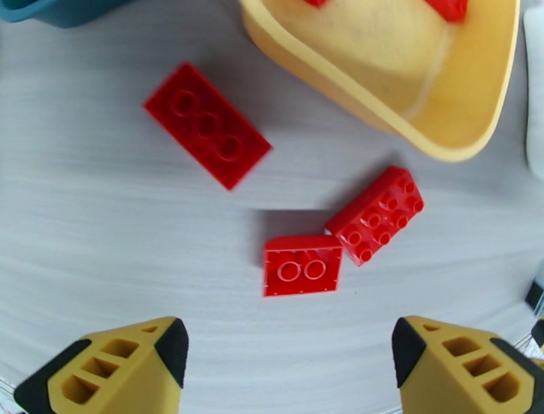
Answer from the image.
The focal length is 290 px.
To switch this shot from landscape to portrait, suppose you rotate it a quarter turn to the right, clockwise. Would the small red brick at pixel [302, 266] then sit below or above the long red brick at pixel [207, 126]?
below
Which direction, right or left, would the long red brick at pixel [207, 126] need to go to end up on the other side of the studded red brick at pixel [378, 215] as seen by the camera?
right
